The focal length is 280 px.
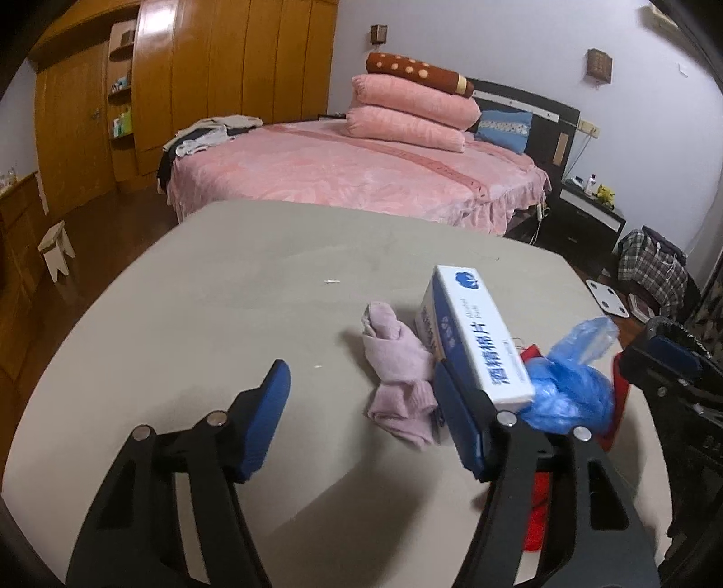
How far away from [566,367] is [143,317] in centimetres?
32.3

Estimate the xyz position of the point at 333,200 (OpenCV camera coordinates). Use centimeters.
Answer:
(-6.0, -19.0, 52.3)

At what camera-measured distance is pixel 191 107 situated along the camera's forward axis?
1.847 meters

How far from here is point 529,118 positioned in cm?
139.2

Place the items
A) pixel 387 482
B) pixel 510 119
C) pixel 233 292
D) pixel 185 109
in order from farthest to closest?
1. pixel 185 109
2. pixel 510 119
3. pixel 233 292
4. pixel 387 482

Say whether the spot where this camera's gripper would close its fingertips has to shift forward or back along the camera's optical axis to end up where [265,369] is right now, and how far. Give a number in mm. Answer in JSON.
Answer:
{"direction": "forward", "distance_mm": 40}

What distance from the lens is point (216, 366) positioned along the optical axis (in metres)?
0.166

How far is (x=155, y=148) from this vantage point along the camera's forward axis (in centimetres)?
182.4

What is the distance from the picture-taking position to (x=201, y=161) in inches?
31.21

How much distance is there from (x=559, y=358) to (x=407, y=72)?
4.510ft

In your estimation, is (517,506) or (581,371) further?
(581,371)

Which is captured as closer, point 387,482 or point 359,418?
point 387,482

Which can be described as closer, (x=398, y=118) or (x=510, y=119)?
(x=398, y=118)

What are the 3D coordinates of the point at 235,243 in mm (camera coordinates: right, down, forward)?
(-145, -61, 286)

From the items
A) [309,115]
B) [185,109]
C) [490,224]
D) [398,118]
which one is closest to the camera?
[490,224]

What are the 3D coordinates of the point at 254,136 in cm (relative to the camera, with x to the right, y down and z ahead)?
(-55.0, -80.2, 114.7)

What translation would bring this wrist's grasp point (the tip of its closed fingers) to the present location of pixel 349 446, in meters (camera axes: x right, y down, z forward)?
(-0.008, 0.048, 0.008)

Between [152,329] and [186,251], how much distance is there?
12.1cm

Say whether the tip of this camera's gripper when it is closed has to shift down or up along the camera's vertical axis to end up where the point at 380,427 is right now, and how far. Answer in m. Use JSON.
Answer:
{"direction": "down", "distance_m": 0.041}

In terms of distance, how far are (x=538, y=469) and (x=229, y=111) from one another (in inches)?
127.74

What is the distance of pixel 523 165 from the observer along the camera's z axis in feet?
4.459

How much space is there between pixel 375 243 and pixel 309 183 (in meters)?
0.362

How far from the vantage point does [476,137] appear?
164.6 cm

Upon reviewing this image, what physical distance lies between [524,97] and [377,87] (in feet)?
4.362

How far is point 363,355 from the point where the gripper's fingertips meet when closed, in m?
0.059

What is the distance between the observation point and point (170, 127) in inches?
71.31

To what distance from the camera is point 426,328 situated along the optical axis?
0.189 metres
